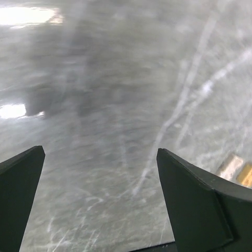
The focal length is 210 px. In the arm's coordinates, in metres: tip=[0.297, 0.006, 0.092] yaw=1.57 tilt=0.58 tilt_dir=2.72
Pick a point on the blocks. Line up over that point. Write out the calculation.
Blocks: at (248, 175)
Going straight down, the gripper lands at: (84, 118)
Gap right in the picture ≈ 0.244 m
Gap up in the picture ≈ -0.106 m
Picture right, in the arm's axes = (cos(yaw), sin(yaw)) = (cos(1.57), sin(1.57)) = (0.001, 1.000)
Picture up, in the arm's axes = (-sin(yaw), cos(yaw)) = (-1.000, 0.001)
Move = gap right × picture right + gap up × picture up = 0.244 × (0.001, 1.000) + (-0.106) × (-1.000, 0.001) = (0.106, 0.244) m
Target = tip + move = (0.297, 0.006) + (0.106, 0.244) = (0.403, 0.250) m
Length of the move = √(0.106² + 0.244²) = 0.266 m
Lined up to begin with (within 0.02 m)? 0.266 ≥ 0.02, so no
